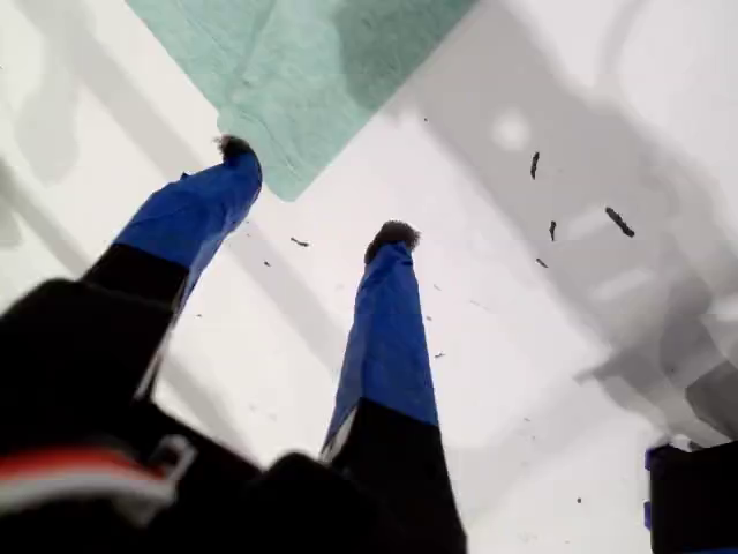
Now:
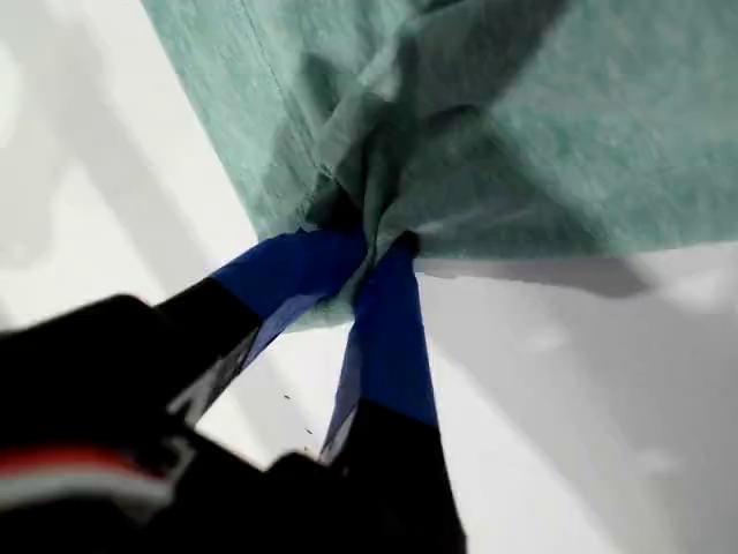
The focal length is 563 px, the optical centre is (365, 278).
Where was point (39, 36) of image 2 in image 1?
out of view
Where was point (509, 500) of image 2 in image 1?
[375, 209]
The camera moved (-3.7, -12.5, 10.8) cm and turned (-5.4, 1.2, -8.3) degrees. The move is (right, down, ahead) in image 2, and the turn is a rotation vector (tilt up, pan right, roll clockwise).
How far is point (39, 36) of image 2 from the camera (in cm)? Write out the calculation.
Same point in image 1: out of view, so can't triangulate
Estimated depth: about 16.7 cm
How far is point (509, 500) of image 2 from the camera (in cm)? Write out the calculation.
Same point in image 1: (375, 209)
Lens distortion: small
Without the rotation = (375, 209) rotated by (5.4, -1.2, 8.3) degrees = (377, 156)
Disparity in y = 156 - 500 = -344 px
Pixels from centre = 156 - 278 = -122 px
Depth = (focal length * move down - pixels from centre * move ahead) / disparity = (563 * (-12.5) - (-122) * 10.8) / (-344) = (-7037.5 - (-1317.6)) / (-344) = -5719.9 / (-344) = 16.6 cm
